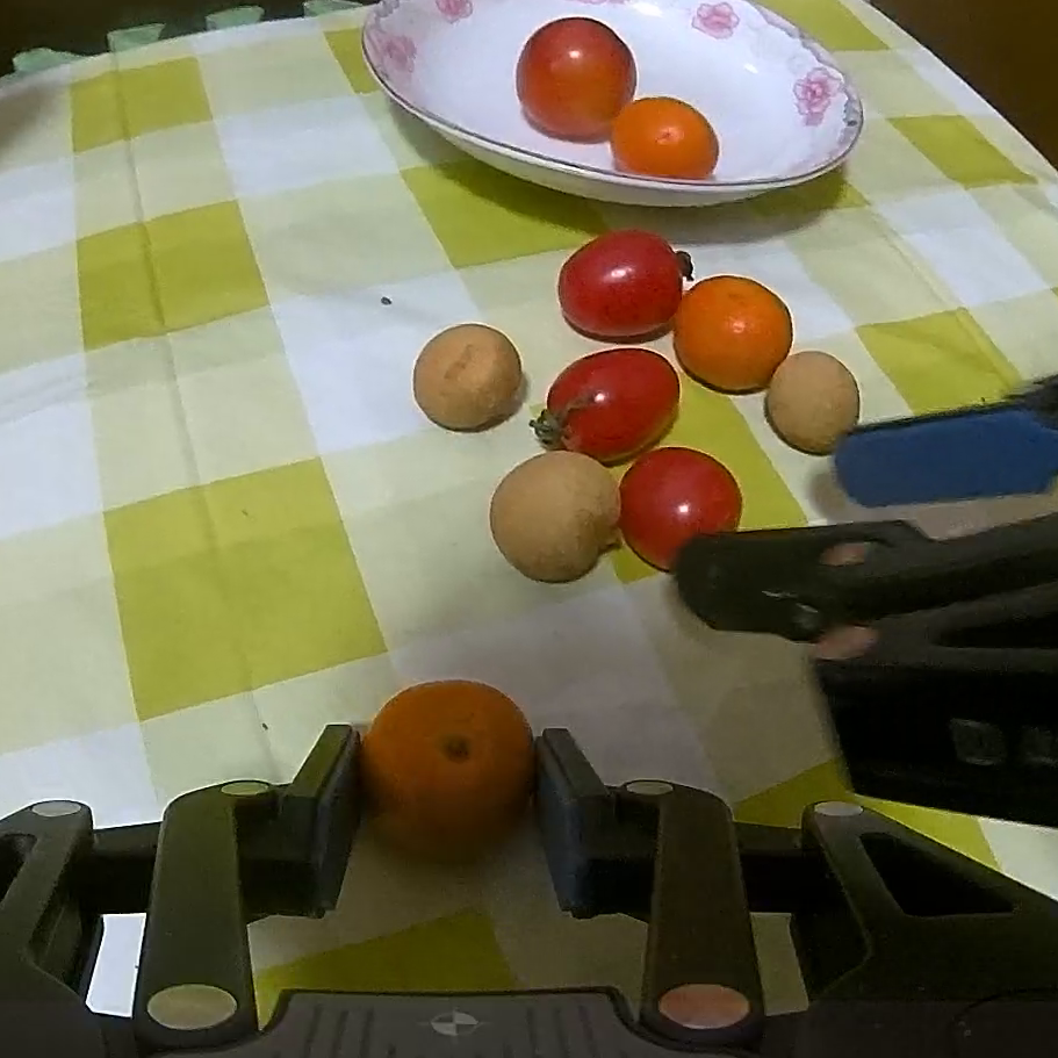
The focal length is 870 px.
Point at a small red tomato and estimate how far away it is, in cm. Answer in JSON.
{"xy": [677, 496], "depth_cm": 19.0}
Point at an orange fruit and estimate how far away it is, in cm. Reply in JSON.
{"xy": [445, 758], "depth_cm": 14.2}
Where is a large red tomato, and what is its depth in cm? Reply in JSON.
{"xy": [574, 77], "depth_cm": 25.7}
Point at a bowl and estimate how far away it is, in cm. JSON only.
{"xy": [445, 40], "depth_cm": 30.3}
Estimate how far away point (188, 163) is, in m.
0.278
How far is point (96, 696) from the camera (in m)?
0.176
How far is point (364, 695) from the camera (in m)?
0.181
